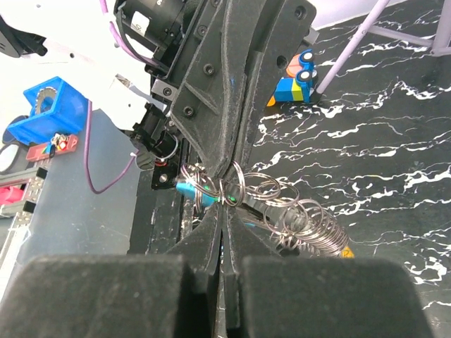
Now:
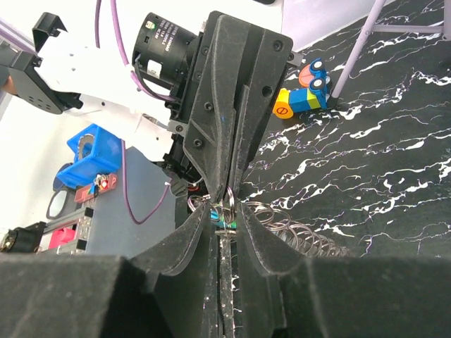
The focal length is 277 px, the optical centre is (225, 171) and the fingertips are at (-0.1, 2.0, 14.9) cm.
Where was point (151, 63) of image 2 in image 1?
[138, 15]
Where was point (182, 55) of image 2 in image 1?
[176, 14]
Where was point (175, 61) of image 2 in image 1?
[166, 19]
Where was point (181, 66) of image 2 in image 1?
[172, 27]
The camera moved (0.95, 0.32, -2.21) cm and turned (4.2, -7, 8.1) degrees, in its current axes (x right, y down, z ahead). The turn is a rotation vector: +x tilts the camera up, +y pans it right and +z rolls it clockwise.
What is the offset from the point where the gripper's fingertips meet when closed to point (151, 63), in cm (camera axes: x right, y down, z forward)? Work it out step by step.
Match in image 1: (138, 15)
Lens distortion: small
With the camera's turn undone = (138, 15) rotated by (-4.2, 7, -8.1) degrees = (158, 56)
Shift in x = 158 - 151 = 7 px, too small to triangulate
Estimated depth: about 26.2 cm
Right of the camera: about -7.0 cm
Down from the camera: about -10.4 cm
From the fingertips = (right, down, depth) - fingertips = (-7.0, -10.4, 26.2) - (-0.1, 2.0, 14.9) = (-6.9, -12.4, 11.3) cm
If I closed now, would that point be between the fingertips? no
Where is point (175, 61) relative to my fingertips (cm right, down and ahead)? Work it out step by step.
Match in image 1: (166, 19)
Lens distortion: small
With the camera's turn undone = (166, 19) rotated by (-4.2, 7, -8.1) degrees = (184, 54)
Shift in x = 184 - 175 = 9 px, too small to triangulate
Estimated depth: about 26.0 cm
Right of the camera = (x - centre x) * depth / focal length = (175 - 225) * 26.0 / 277 = -4.7 cm
Down from the camera = (y - centre y) * depth / focal length = (61 - 171) * 26.0 / 277 = -10.3 cm
From the fingertips = (right, down, depth) - fingertips = (-4.7, -10.3, 26.0) - (-0.1, 2.0, 14.9) = (-4.6, -12.3, 11.1) cm
If I closed now, would that point be between the fingertips? no
